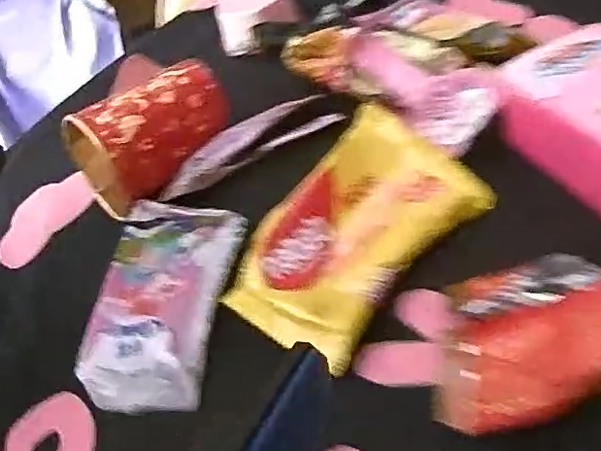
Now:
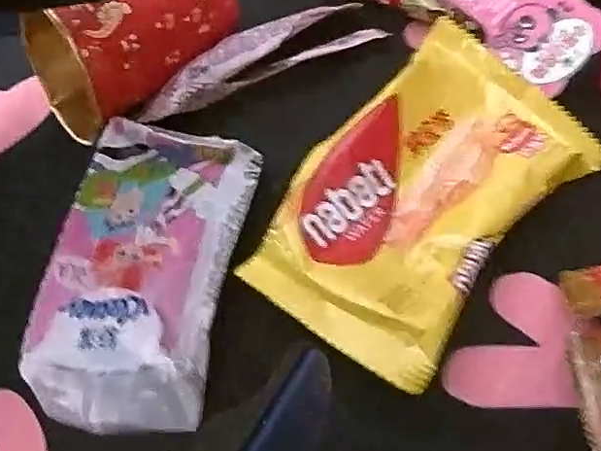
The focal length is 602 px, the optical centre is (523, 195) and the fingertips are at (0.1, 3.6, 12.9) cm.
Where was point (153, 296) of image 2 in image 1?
[168, 319]
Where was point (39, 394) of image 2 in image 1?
[90, 389]
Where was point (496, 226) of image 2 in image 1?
[403, 256]
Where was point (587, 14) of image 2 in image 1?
[492, 81]
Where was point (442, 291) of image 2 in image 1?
[357, 304]
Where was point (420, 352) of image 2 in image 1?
[341, 347]
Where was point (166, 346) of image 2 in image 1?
[176, 352]
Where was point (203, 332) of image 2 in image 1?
[200, 341]
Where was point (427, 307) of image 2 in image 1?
[347, 316]
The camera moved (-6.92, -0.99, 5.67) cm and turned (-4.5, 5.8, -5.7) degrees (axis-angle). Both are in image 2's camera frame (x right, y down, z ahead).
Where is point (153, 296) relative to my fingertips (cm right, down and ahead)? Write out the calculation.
In image 1: (168, 319)
Lens distortion: too large to triangulate
Depth by eye ≈ 14.9 cm
Right of the camera ≈ -10.7 cm
Down from the camera ≈ 2.9 cm
Offset = (right, down, depth) - fingertips = (-10.7, 2.9, 14.9) - (0.1, 3.6, 12.9) = (-10.8, -0.7, 2.0) cm
Between the fingers? no
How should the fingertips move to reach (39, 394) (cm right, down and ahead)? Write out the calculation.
In image 1: (90, 389)
Lens distortion: large, but it has little effect on this depth
Without the rotation = (90, 389) rotated by (4.5, -5.8, 5.7) degrees = (-16, 303)
Disparity in y = 303 - 394 = -91 px
Pixels from centre = 303 - 195 = 108 px
Depth = (focal length * move down - pixels from centre * move ahead) / disparity = (602 * (-0.99) - 108 * 5.67) / (-91) = (-595.98 - 612.36) / (-91) = -1208.34 / (-91) = 13.3 cm
Right of the camera ≈ -15.0 cm
Down from the camera ≈ 6.1 cm
Offset = (right, down, depth) - fingertips = (-15.0, 6.1, 13.3) - (0.1, 3.6, 12.9) = (-15.1, 2.5, 0.4) cm
Between the fingers? no
